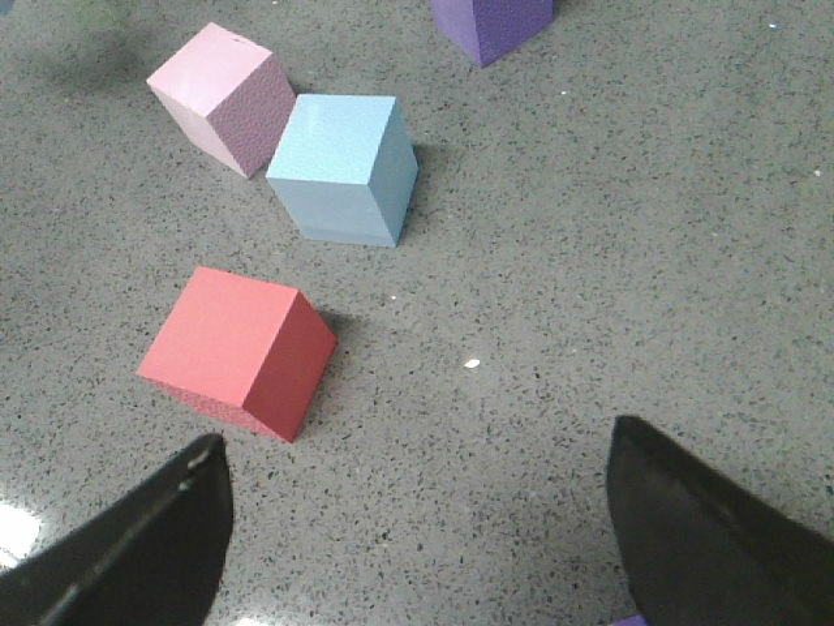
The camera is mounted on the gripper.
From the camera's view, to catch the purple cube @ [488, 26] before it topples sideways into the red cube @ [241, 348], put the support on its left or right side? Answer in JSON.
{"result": "left"}
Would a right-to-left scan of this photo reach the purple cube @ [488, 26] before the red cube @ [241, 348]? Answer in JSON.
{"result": "yes"}
